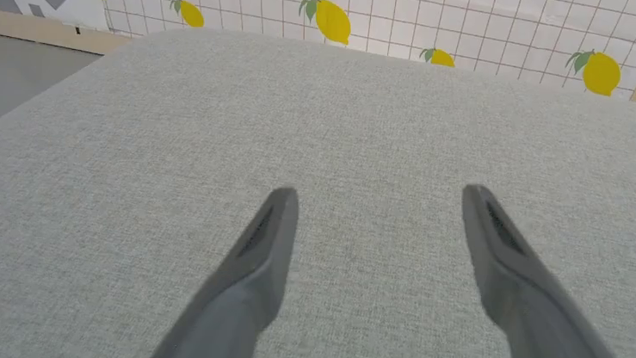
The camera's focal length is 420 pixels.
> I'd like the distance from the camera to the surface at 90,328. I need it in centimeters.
approx. 18.9 centimeters
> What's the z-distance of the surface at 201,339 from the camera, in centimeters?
approx. 7.0 centimeters
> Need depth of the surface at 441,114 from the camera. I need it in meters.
approx. 0.321 meters
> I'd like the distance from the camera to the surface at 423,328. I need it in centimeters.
approx. 18.5 centimeters
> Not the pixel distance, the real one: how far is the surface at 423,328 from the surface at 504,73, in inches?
approx. 33.4 inches
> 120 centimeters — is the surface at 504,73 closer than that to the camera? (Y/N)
Y
